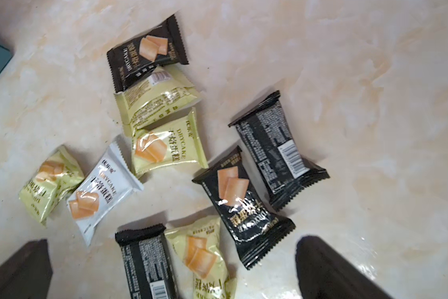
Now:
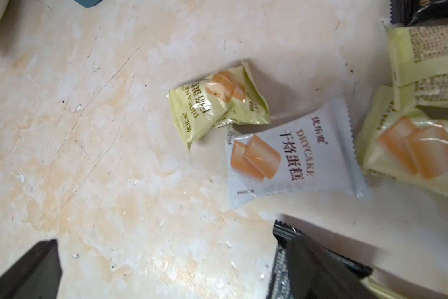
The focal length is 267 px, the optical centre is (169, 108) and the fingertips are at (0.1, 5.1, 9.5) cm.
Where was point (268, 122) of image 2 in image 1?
[83, 178]
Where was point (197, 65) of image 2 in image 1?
[34, 164]
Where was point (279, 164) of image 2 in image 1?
[99, 198]
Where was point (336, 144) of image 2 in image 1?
[119, 169]
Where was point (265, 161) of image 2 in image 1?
[91, 202]
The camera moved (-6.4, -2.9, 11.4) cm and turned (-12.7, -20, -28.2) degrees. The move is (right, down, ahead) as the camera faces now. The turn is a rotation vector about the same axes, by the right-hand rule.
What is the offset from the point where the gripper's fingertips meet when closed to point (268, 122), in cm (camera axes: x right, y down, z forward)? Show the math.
Match in image 1: (83, 178)
Lens distortion: small
With the camera's turn undone = (83, 178) rotated by (12.7, 20, 28.2) degrees = (170, 94)
Shift in x = 170 - 268 = -98 px
Pixels from centre = 170 - 169 = 1 px
Depth = (focal length * move right - pixels from centre * move ahead) / shift = (267 * (-6.4) - 1 * 11.4) / (-98) = (-1708.8 - 11.4) / (-98) = -1720.2 / (-98) = 17.6 cm
Right of the camera = (x - centre x) * depth / focal length = (268 - 169) * 17.6 / 267 = 6.5 cm
Down from the camera = (y - centre y) * depth / focal length = (122 - 108) * 17.6 / 267 = 0.9 cm
From the fingertips = (right, down, depth) - fingertips = (6.5, 0.9, 17.6) - (0.1, 5.1, 9.5) = (6.4, -4.2, 8.1) cm
Between the fingers? no
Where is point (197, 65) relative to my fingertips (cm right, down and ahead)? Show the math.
Match in image 1: (34, 164)
Lens distortion: small
With the camera's turn undone = (34, 164) rotated by (12.7, 20, 28.2) degrees = (139, 61)
Shift in x = 139 - 197 = -58 px
Pixels from centre = 139 - 169 = -30 px
Depth = (focal length * move right - pixels from centre * move ahead) / shift = (267 * (-6.4) - (-30) * 11.4) / (-58) = (-1708.8 - (-342)) / (-58) = -1366.8 / (-58) = 23.6 cm
Right of the camera ~ 2.5 cm
Down from the camera ~ -3.6 cm
From the fingertips = (right, down, depth) - fingertips = (2.5, -3.6, 23.6) - (0.1, 5.1, 9.5) = (2.4, -8.7, 14.1) cm
Between the fingers? no
